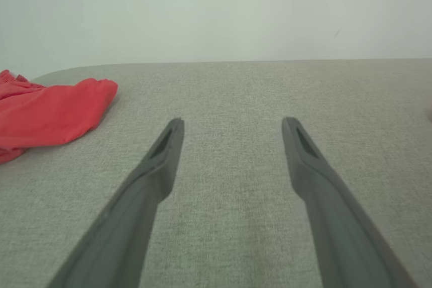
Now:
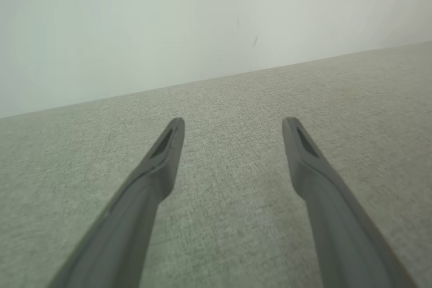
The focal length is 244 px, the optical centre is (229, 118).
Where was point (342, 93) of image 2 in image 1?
[392, 90]
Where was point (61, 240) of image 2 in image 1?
[240, 120]
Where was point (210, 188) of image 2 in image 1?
[305, 116]
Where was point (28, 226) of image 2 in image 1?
[223, 113]
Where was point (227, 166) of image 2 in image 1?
[315, 110]
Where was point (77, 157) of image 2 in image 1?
[235, 92]
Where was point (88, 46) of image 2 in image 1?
[216, 27]
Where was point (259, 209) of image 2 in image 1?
[329, 128]
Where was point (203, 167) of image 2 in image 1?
[302, 108]
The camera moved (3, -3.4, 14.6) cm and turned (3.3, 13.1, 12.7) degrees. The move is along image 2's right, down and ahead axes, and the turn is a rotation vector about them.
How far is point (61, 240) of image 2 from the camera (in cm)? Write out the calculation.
Same point in image 1: (240, 120)
Lens distortion: too large to triangulate
Estimated depth ≈ 10.5 cm
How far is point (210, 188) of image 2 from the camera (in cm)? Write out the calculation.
Same point in image 1: (305, 116)
Lens distortion: small
Corrected for the turn = (305, 116) rotated by (-3.3, -13.1, -12.7) degrees = (247, 120)
Parallax in y = 120 − 188 = -68 px
Pixels from centre = 120 − 118 = 2 px
Depth = (focal length × move down − pixels from centre × move ahead) ÷ parallax = (244 × (-3.4) − 2 × 14.6) ÷ (-68) = (-829.6 − 29.2) ÷ (-68) = -858.8 ÷ (-68) = 12.6 cm
